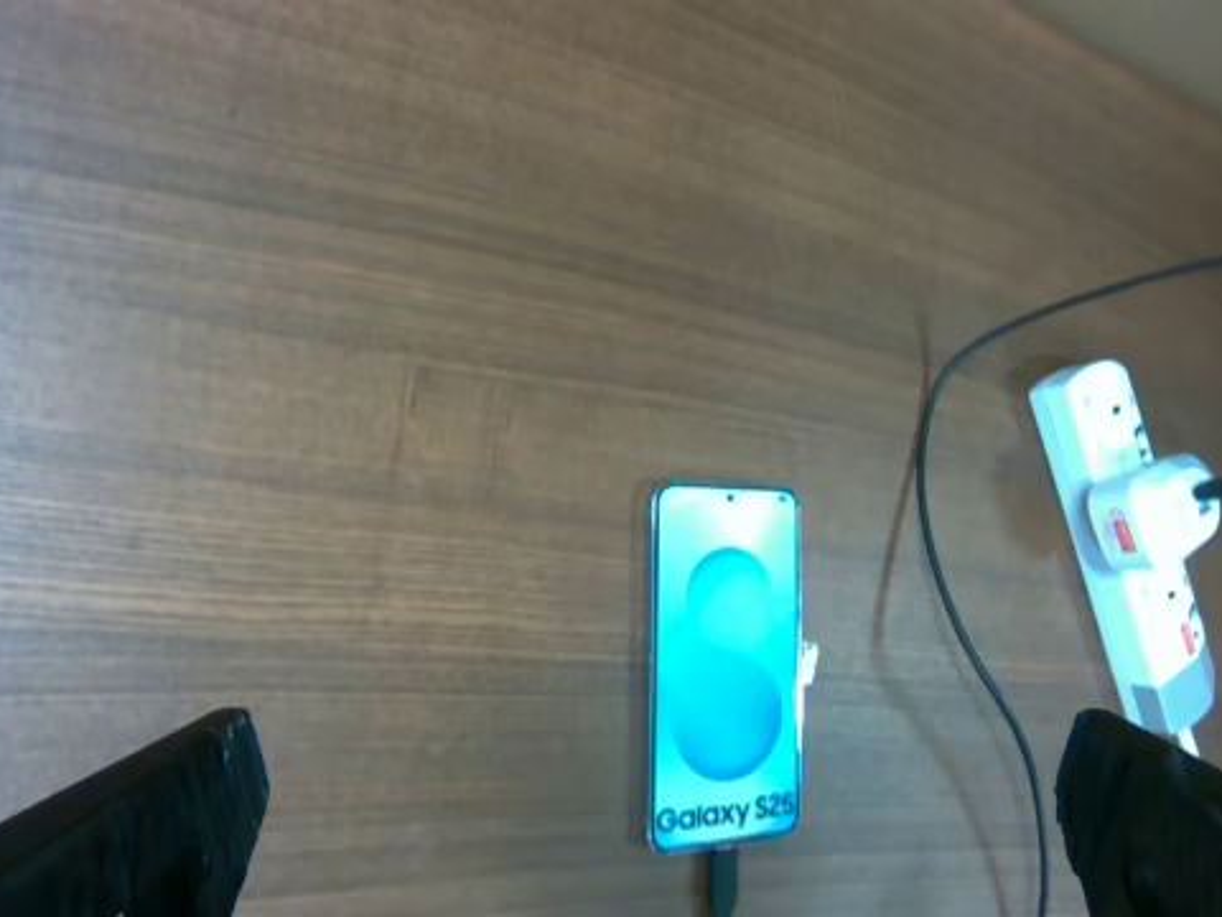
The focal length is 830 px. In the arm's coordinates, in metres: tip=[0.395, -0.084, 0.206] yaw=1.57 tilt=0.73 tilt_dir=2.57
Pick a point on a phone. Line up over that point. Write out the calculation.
Phone: pixel (729, 607)
Where the gripper would land: (390, 630)
Gap right in the image ≈ 0.135 m
Gap up in the image ≈ 0.008 m
Image right, in the arm's axes = (cos(yaw), sin(yaw)) = (cos(1.57), sin(1.57)) = (0.001, 1.000)
Image up, in the arm's axes = (-sin(yaw), cos(yaw)) = (-1.000, 0.001)
Move = gap right × image right + gap up × image up = 0.135 × (0.001, 1.000) + 0.008 × (-1.000, 0.001) = (-0.008, 0.135) m
Goal = tip + move = (0.395, -0.084) + (-0.008, 0.135) = (0.387, 0.051) m
Length of the move = √((-0.008)² + 0.135²) = 0.135 m
Lined up before the move (within 0.02 m)? 0.135 ≥ 0.02, so no
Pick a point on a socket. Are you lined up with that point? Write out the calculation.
Socket: pixel (1085, 406)
Where the gripper would land: (390, 630)
Gap right in the image ≈ 0.343 m
Gap up in the image ≈ 0.113 m
Image right, in the arm's axes = (cos(yaw), sin(yaw)) = (cos(1.57), sin(1.57)) = (0.001, 1.000)
Image up, in the arm's axes = (-sin(yaw), cos(yaw)) = (-1.000, 0.001)
Move = gap right × image right + gap up × image up = 0.343 × (0.001, 1.000) + 0.113 × (-1.000, 0.001) = (-0.113, 0.343) m
Goal = tip + move = (0.395, -0.084) + (-0.113, 0.343) = (0.282, 0.259) m
Length of the move = √((-0.113)² + 0.343²) = 0.361 m
Lined up (within 0.02 m)? 0.361 ≥ 0.02, so no
